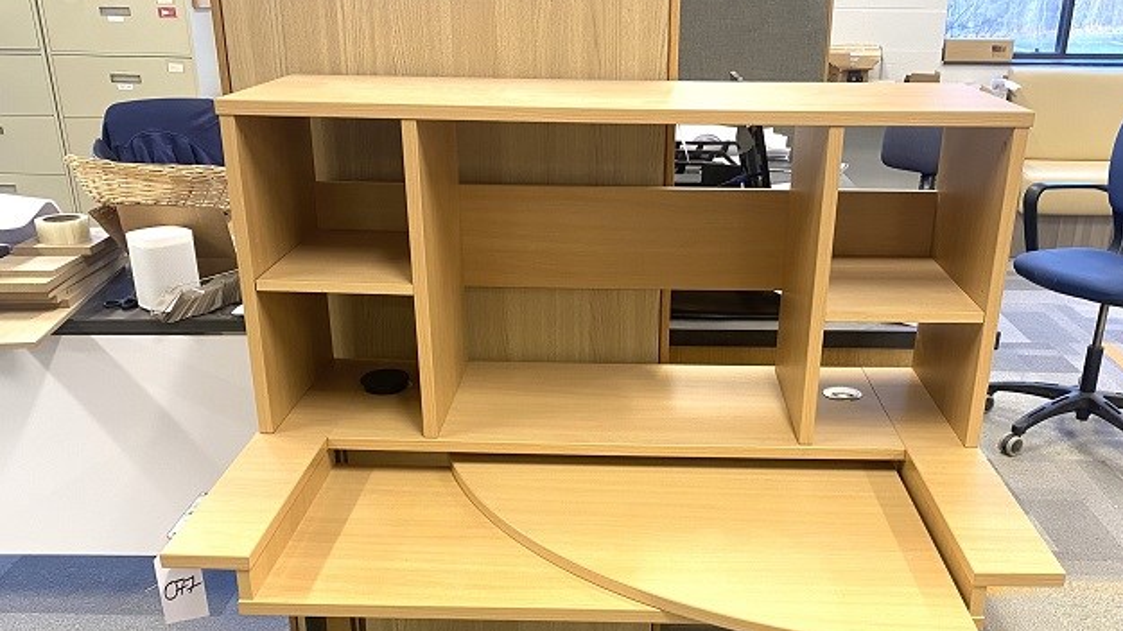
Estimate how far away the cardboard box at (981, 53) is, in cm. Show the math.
Opposite edges: (941, 51), (1013, 51)
True size ~ 37.2 cm
Size in the image = 1013 - 941 = 72 px
Focal length ~ 1050 px
Distance from the camera = focal length * true size / size in the image = 1050 * 37.2 / 72 = 542.5 cm
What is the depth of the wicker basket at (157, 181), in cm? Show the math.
Opposite edges: (74, 181), (228, 192)
True size ~ 32.2 cm
Size in the image = sqrt((228 - 74)**2 + (192 - 181)**2) = 154 px
Distance from the camera = focal length * true size / size in the image = 1050 * 32.2 / 154 = 219.5 cm
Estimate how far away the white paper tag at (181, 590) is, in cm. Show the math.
Opposite edges: (159, 556), (172, 624)
True size ~ 10.8 cm
Size in the image = sqrt((172 - 159)**2 + (624 - 556)**2) = 69 px
Distance from the camera = focal length * true size / size in the image = 1050 * 10.8 / 69 = 164.3 cm
